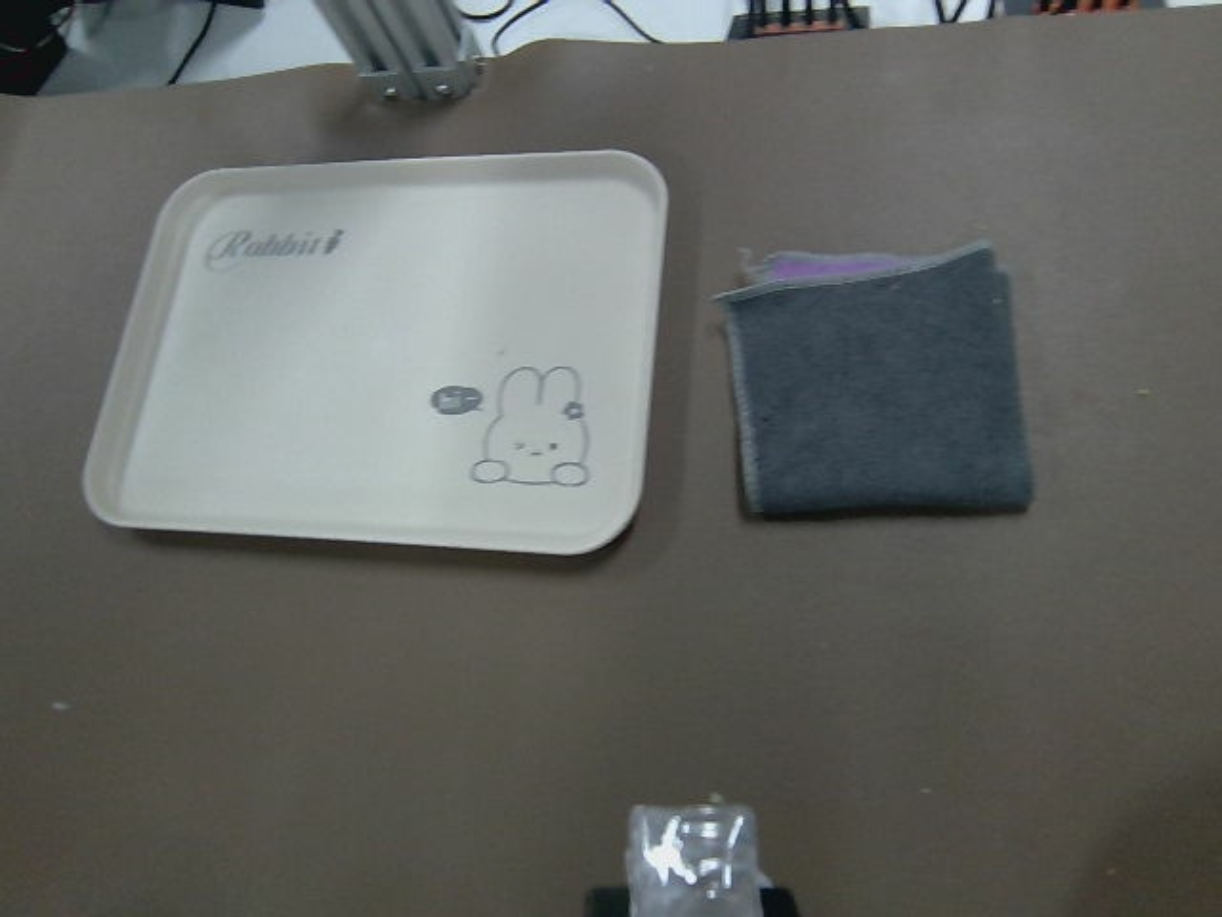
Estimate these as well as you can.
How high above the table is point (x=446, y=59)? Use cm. Approx. 2.2 cm.
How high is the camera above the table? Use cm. Approx. 39.7 cm.
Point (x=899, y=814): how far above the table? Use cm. Approx. 0.0 cm.
